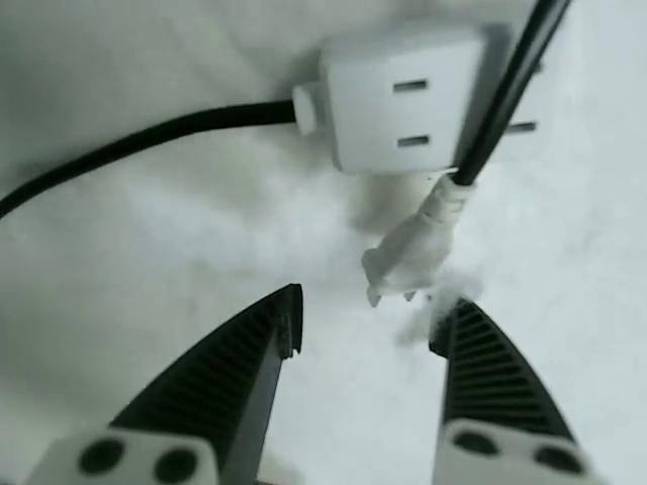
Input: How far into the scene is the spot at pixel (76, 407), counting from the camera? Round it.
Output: 0.19 meters
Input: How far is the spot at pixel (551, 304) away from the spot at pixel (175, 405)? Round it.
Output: 0.12 meters
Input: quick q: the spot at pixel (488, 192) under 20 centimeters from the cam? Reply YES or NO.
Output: YES
